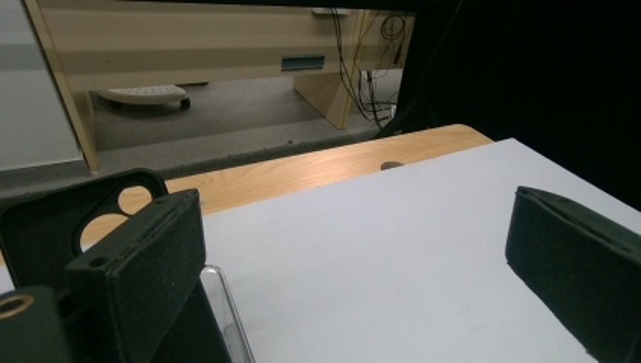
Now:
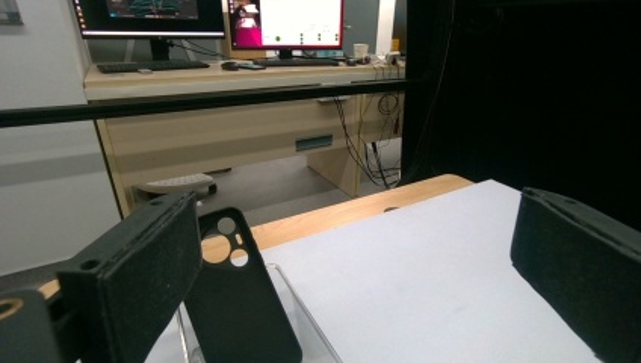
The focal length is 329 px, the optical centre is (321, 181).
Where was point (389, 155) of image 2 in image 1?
[384, 87]
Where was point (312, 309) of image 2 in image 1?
[273, 315]
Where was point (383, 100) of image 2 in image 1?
[387, 22]
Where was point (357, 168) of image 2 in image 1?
[348, 98]
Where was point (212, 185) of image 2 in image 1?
[185, 99]
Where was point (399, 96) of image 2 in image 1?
[407, 18]
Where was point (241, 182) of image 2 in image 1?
[217, 99]
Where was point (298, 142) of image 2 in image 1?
[285, 61]
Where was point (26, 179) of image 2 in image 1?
out of view
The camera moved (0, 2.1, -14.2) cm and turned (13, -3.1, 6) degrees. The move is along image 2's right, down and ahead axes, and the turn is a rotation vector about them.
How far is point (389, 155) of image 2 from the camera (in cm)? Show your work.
Match in image 1: (384, 87)
Lens distortion: small
Without the rotation = (384, 87) rotated by (-13, 3.1, -6) degrees = (394, 157)
Parallax in x = 394 - 389 = 5 px, too small to triangulate
Estimated depth ≈ 222.3 cm
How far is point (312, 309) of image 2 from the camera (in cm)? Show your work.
Match in image 1: (273, 315)
Lens distortion: small
Without the rotation = (273, 315) rotated by (-13, 3.1, -6) degrees = (306, 416)
Parallax in y = 416 - 309 = 107 px
Pixels from centre = 416 - 181 = 235 px
Depth = (focal length · move down - pixels from centre · move ahead) / parallax = (329 · 2.1 - 235 · (-14.2)) / 107 = (690.9 - (-3337)) / 107 = 4027.9 / 107 = 37.6 cm
